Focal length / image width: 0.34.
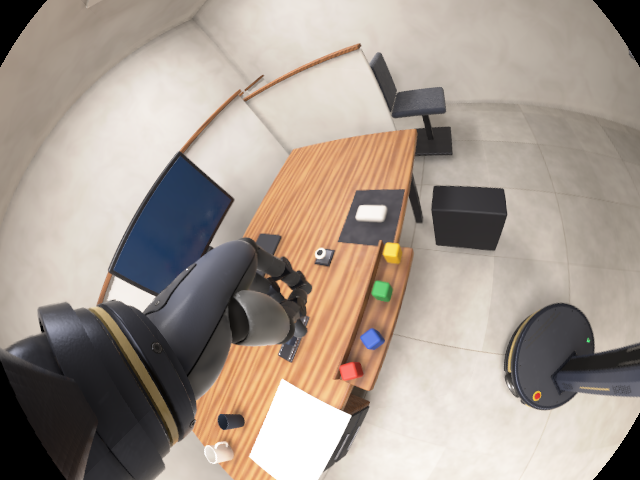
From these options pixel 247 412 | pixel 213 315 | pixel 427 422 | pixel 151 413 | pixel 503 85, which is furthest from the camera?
pixel 503 85

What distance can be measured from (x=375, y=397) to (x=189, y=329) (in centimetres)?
140.3

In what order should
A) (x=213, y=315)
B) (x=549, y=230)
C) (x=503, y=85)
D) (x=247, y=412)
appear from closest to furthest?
(x=213, y=315)
(x=247, y=412)
(x=549, y=230)
(x=503, y=85)

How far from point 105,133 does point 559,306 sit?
12.448 ft

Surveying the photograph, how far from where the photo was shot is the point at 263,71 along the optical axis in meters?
2.436

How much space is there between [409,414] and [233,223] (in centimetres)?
178.4

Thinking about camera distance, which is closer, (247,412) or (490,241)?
(247,412)

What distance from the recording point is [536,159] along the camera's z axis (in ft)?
3.714

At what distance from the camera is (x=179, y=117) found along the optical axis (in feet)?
6.556

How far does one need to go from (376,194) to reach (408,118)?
200.0 cm

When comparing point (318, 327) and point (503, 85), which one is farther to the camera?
point (503, 85)

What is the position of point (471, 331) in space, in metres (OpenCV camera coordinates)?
(0.874, 0.528, 0.976)

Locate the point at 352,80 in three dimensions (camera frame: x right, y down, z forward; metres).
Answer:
(0.207, -1.016, 1.129)

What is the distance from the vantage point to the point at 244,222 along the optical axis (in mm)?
1694

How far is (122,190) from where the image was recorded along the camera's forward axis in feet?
5.305

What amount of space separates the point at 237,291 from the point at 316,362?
2.154 feet

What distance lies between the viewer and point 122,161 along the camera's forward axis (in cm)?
155.7

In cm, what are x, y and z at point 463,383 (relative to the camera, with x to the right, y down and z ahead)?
(79.7, 79.7, 84.7)

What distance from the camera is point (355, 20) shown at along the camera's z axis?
147.3 centimetres

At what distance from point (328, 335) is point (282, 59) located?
3.157 m

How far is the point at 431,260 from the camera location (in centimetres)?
132.7

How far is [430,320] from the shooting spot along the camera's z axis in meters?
1.144

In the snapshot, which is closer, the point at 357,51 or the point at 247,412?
the point at 247,412
